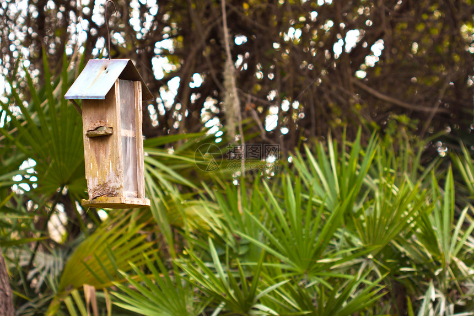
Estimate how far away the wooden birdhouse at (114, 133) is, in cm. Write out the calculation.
Opposite edges: (109, 58), (109, 208)
Real span ≈ 28.2 cm
Apparent span = 208 − 58 = 150 px
Focal length ≈ 2870 px
Distance = focal length × real span ÷ apparent span = 2870 × 28.2 ÷ 150 = 539.6 cm
